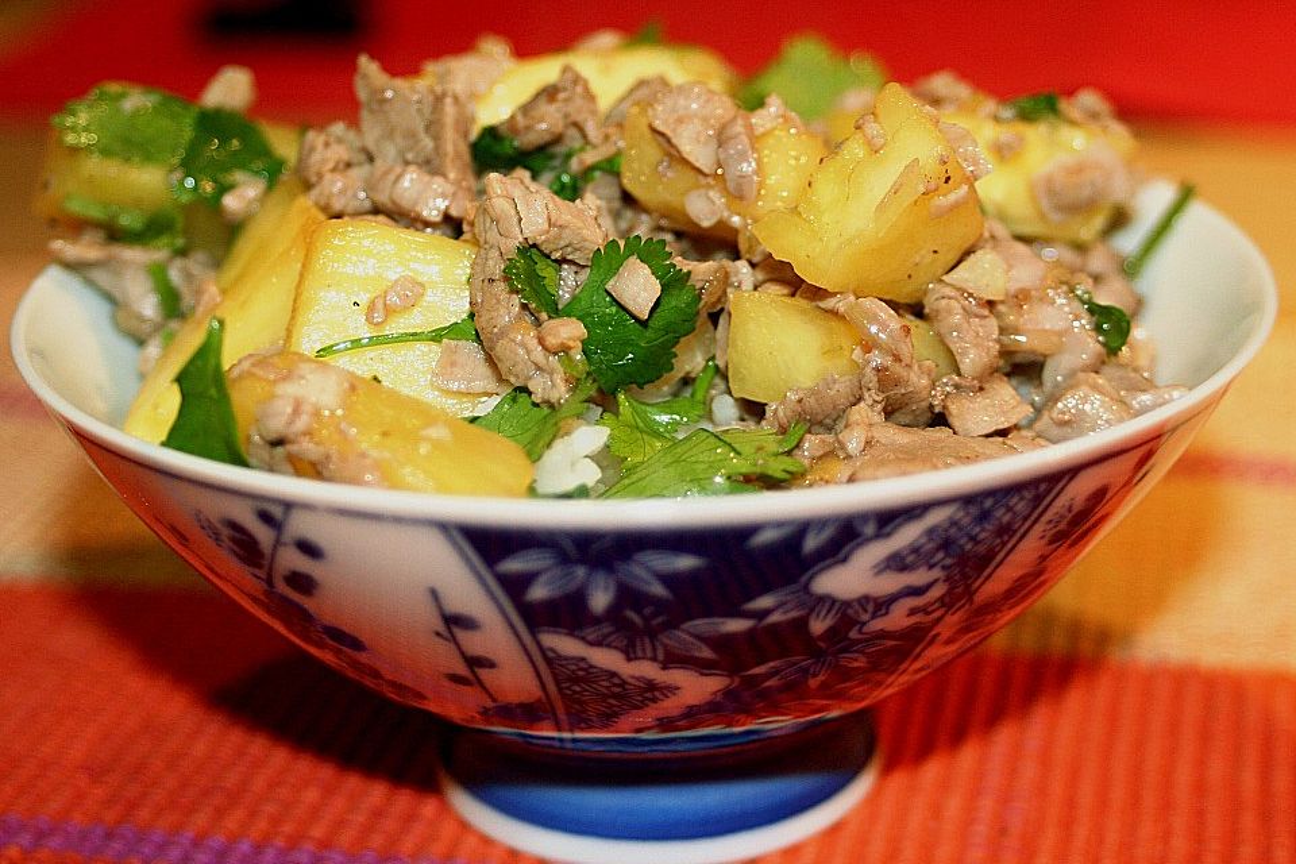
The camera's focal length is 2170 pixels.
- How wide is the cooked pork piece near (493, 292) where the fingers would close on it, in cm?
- 1.3 centimeters
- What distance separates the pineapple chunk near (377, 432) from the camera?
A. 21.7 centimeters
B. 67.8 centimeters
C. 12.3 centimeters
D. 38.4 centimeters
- A
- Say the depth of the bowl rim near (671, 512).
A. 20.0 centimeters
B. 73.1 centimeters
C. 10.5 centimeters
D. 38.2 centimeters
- A
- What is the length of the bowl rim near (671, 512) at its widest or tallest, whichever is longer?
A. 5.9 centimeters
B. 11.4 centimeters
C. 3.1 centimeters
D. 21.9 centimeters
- B
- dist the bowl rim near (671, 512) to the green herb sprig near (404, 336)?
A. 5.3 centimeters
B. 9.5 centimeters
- A
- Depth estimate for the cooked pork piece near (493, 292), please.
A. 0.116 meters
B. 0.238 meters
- B
